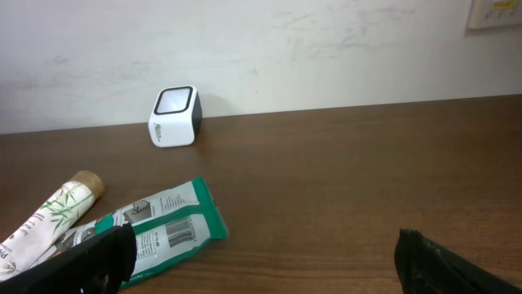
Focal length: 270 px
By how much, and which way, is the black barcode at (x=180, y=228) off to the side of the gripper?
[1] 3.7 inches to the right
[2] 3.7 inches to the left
2
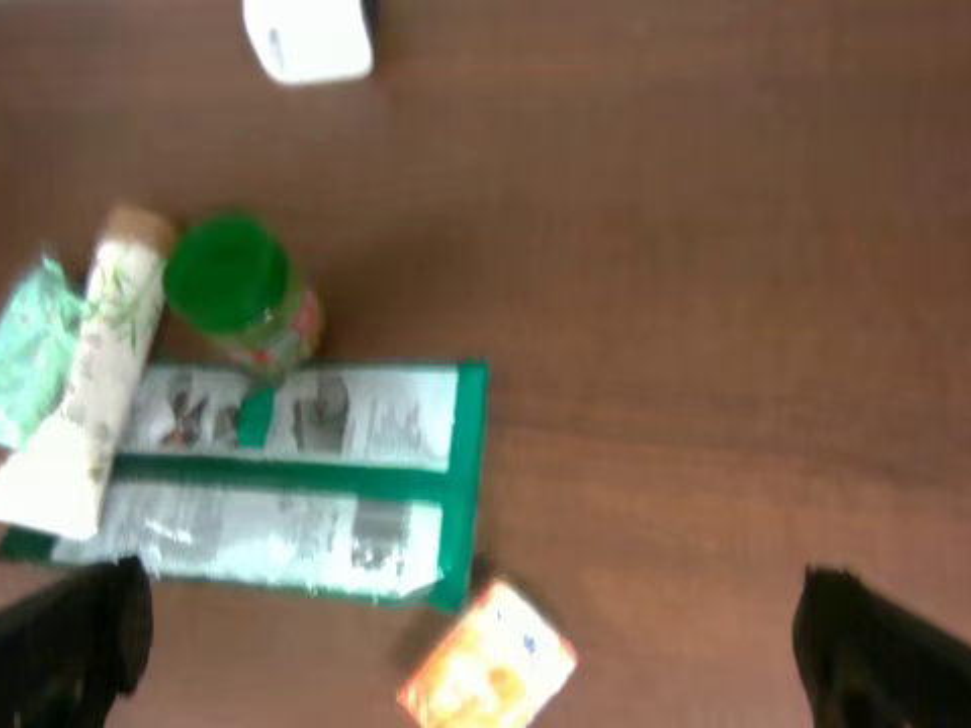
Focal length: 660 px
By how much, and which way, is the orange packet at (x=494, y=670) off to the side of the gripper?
0.7 inches to the right
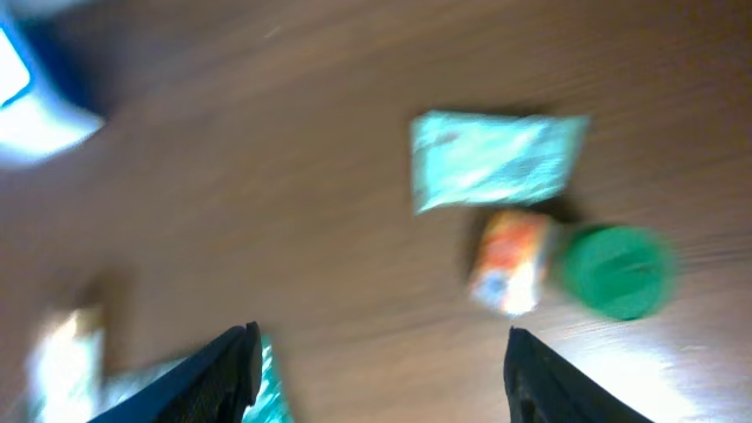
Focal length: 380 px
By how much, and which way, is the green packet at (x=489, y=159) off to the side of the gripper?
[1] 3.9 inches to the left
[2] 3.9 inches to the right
2
